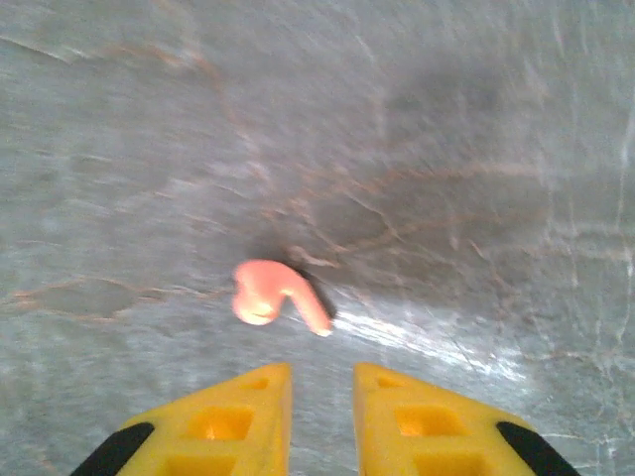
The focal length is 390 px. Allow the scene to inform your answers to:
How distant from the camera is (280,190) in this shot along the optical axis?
0.377 feet

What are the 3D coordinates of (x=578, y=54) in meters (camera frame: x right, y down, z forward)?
(0.058, -0.041, 0.087)

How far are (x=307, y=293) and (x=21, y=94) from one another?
0.118 m

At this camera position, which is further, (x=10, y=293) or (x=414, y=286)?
(x=10, y=293)

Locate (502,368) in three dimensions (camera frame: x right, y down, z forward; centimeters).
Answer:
(5.2, 3.9, 11.1)

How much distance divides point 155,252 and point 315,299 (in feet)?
0.194

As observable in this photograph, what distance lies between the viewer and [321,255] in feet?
0.384

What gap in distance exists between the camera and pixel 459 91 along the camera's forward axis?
0.095 metres

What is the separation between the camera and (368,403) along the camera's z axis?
2.77 inches

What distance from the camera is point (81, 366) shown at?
15.9 cm

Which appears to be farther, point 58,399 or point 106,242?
point 58,399

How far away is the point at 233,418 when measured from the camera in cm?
7.1

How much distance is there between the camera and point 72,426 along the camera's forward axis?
0.564ft

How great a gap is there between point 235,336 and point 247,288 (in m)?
0.030

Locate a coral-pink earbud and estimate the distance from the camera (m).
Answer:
(273, 296), 0.114 m

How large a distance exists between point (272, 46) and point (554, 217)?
0.283 ft

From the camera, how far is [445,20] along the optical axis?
9.2 centimetres

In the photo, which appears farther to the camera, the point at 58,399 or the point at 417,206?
the point at 58,399
